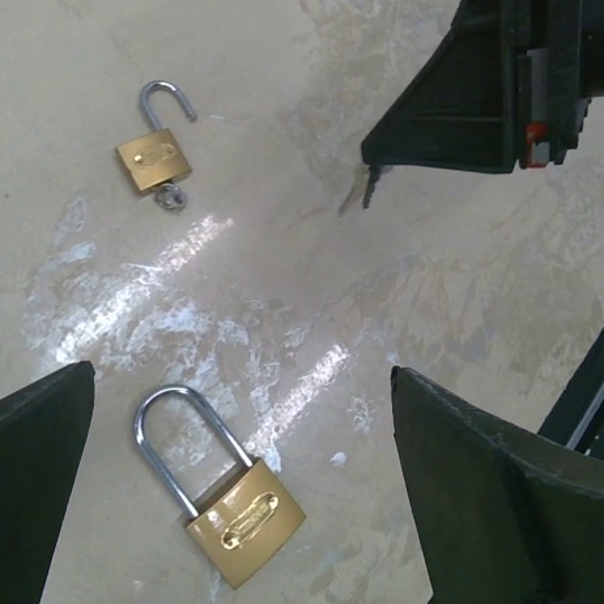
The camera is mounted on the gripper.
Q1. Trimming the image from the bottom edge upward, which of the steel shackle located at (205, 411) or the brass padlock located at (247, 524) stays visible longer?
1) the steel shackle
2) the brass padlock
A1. 1) the steel shackle

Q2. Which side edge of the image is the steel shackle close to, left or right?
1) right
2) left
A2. 2) left

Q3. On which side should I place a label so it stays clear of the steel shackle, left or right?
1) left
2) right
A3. 2) right

